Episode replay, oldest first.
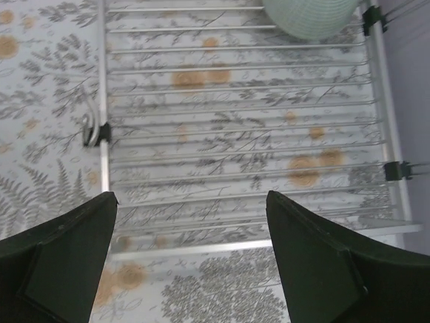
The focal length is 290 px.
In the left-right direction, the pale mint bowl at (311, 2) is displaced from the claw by 0.121 m to the right.
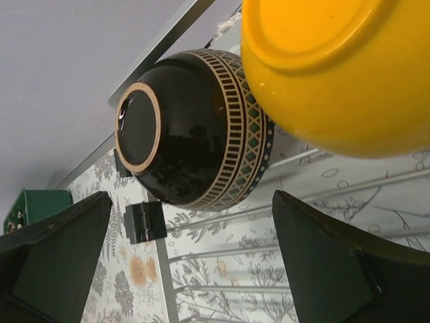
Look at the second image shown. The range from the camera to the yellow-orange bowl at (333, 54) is 0.080 m.
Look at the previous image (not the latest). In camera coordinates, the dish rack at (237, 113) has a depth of 0.359 m.
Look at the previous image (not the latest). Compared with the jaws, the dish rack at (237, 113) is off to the right.
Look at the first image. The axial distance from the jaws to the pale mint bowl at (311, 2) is 0.230 m.
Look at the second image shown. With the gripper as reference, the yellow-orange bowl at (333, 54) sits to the right.
